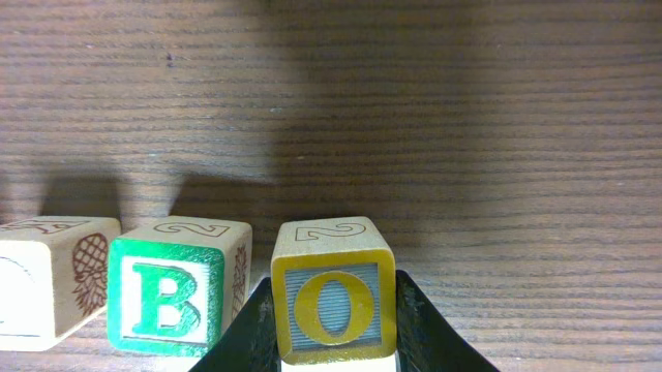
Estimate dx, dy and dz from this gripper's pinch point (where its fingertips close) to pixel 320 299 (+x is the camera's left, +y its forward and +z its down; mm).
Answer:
(2, -14, -7)

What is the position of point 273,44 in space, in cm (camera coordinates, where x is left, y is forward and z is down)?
(1.8, 10.8, -4.5)

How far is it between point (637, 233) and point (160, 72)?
0.168 meters

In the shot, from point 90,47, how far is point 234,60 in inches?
1.88

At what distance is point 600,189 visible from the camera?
11.1 centimetres

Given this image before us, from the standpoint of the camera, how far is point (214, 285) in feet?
0.278

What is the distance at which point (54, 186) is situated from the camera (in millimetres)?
114

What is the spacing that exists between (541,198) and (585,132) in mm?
26

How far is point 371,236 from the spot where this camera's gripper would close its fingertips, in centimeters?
2.4

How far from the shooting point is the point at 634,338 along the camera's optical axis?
0.116 metres

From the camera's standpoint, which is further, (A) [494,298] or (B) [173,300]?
(A) [494,298]

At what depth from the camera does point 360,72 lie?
109 millimetres

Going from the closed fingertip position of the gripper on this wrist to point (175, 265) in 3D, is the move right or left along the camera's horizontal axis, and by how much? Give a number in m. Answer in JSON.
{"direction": "left", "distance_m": 0.038}

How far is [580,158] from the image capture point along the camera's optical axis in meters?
0.110

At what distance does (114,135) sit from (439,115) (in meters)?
0.108

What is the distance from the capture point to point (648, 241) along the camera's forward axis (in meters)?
0.113

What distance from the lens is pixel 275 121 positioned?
111 millimetres

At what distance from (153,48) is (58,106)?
0.038m

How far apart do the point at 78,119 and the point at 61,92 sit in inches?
0.40

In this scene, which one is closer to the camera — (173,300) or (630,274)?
(173,300)

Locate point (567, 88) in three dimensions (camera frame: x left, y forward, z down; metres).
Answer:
(-0.078, 0.108, -0.031)

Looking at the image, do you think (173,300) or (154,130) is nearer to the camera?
(173,300)

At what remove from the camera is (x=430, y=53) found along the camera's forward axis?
10.8cm

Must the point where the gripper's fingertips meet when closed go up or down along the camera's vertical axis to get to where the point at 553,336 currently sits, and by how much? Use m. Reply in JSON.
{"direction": "down", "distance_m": 0.018}

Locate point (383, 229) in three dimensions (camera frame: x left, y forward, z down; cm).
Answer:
(-1.9, 11.4, 1.5)
